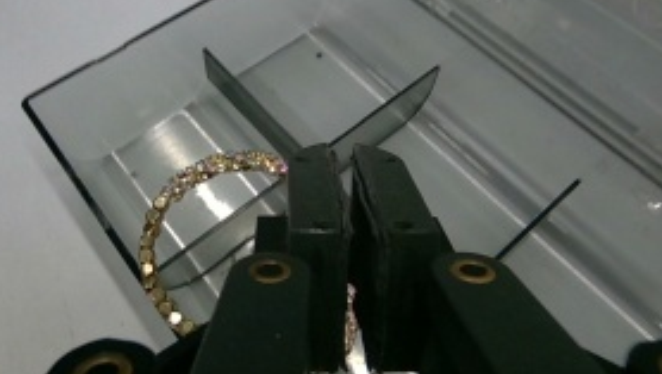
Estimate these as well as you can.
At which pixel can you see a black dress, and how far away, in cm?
I can't spot any black dress.
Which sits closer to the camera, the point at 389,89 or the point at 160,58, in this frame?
The point at 160,58.
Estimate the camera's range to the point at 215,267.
~16.7cm.
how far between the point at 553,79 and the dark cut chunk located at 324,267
This photo doesn't show any dark cut chunk.
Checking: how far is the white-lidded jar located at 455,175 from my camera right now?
I can't find the white-lidded jar in this picture.
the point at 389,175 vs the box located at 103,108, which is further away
The box located at 103,108.
